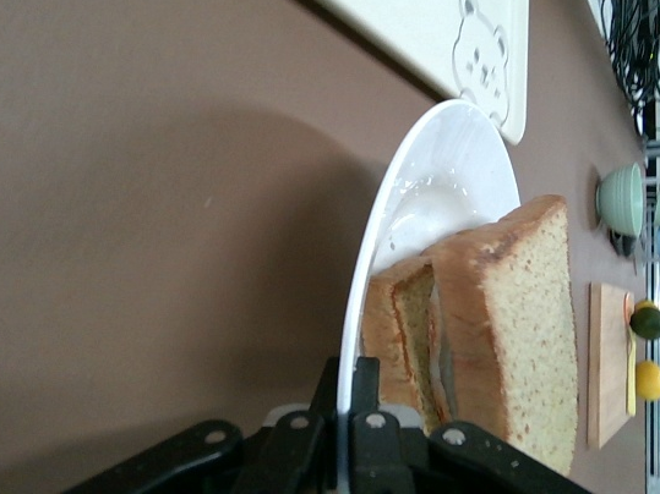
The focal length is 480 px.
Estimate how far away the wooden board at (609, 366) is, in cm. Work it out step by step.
True span ≈ 23.5 cm
Edge pixels: (608, 439), (611, 287)
Span in pixels = √((611 − 608)² + (439 − 287)²) = 152 px
Distance = focal length × true span / span in pixels = 480 × 23.5 / 152 = 74.2 cm
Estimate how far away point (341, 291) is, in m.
0.248
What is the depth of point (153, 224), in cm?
16.7
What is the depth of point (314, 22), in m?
0.238
